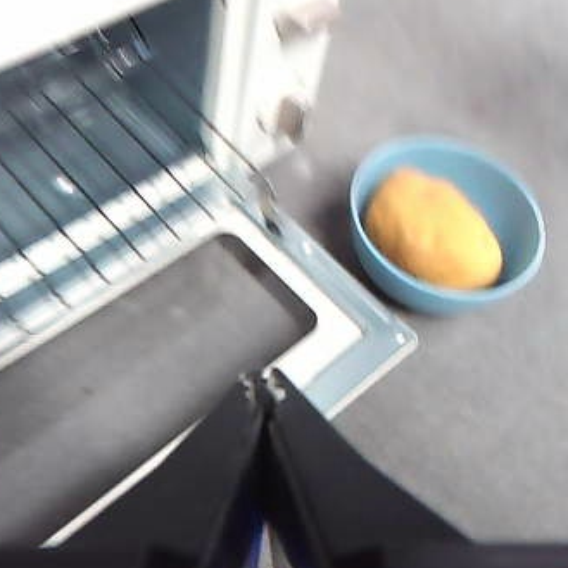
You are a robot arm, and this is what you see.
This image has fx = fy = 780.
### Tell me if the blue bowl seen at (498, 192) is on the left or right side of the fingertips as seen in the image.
Right.

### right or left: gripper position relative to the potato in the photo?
Left.

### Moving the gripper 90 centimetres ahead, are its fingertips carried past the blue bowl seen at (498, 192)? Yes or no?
Yes.

